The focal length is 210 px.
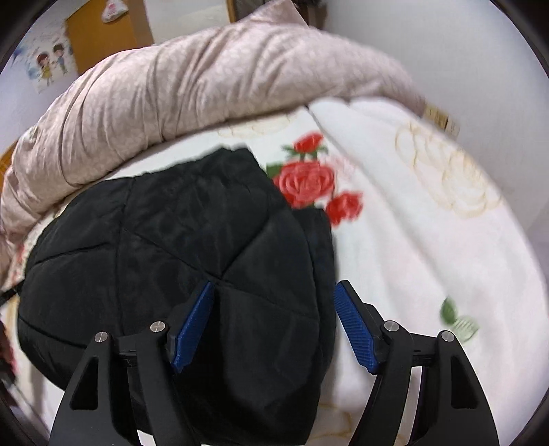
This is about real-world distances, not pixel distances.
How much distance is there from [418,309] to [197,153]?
0.448 m

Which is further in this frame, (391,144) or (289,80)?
(289,80)

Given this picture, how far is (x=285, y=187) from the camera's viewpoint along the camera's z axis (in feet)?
0.927

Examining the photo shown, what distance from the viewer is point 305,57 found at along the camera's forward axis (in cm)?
32.2

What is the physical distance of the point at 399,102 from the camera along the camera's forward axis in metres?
0.345

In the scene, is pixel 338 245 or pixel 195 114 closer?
pixel 338 245

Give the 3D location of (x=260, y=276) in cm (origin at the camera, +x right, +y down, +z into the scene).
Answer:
(-0.9, 3.1, 14.1)

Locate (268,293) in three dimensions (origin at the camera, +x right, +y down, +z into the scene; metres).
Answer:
(-0.003, 0.042, 0.136)

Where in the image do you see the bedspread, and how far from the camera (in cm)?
(428,240), 18.1 cm

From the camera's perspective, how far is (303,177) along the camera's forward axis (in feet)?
0.935

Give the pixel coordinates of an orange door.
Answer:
(102, 37)

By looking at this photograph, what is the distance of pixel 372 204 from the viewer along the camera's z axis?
0.768 feet

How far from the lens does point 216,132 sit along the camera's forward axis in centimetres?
44.4

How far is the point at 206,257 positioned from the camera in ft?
0.493

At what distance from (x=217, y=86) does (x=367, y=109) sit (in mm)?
324

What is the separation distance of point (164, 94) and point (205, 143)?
0.533ft

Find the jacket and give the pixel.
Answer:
(171, 233)

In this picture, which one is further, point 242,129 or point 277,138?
point 242,129

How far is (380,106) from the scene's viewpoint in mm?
326

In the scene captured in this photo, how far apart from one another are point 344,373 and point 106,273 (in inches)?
9.12
